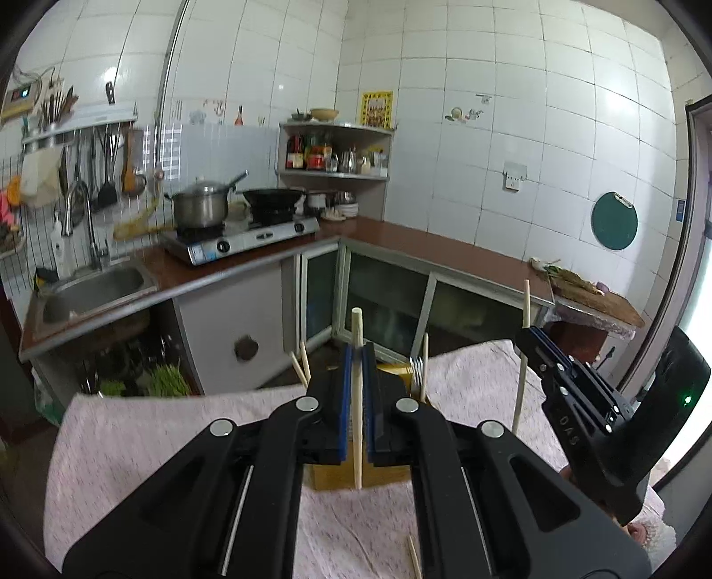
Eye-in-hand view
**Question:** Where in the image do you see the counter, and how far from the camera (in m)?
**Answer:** (445, 250), 1.41 metres

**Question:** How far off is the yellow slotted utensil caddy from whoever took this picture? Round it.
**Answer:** ~0.29 metres

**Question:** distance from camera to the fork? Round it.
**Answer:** ~0.33 metres

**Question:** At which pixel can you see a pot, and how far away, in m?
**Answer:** (202, 209), 0.93 metres

